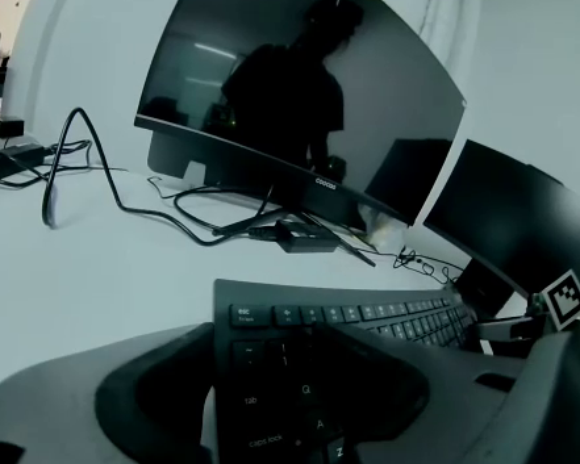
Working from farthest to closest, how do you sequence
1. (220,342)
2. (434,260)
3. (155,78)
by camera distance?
(434,260), (155,78), (220,342)

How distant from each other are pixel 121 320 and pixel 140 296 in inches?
1.01

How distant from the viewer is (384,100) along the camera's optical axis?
30.4 cm

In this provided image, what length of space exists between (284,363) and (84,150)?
49.6 centimetres

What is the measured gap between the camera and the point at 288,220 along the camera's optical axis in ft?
1.300

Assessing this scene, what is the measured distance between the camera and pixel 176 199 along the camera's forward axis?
28.1 centimetres

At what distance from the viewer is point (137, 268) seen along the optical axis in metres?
0.145

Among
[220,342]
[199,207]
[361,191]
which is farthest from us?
[361,191]

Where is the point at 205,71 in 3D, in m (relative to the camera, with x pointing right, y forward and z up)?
(-0.102, 0.198, 0.208)

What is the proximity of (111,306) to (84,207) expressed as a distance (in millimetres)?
160

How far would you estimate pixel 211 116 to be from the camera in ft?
0.750

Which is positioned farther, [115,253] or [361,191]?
[361,191]

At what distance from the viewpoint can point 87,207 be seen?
168mm

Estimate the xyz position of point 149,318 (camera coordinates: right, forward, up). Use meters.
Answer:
(-0.101, 0.116, -0.065)

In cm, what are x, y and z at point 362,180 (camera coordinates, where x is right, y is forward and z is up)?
(13.9, 36.9, 9.8)

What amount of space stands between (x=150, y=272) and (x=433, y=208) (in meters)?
0.722

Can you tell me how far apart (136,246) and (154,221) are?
5.7 cm

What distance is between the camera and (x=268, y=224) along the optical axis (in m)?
0.343

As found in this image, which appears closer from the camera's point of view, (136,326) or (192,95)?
(136,326)

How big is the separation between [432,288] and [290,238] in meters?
0.433

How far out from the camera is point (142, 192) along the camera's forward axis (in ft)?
0.851

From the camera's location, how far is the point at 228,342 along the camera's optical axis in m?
0.082
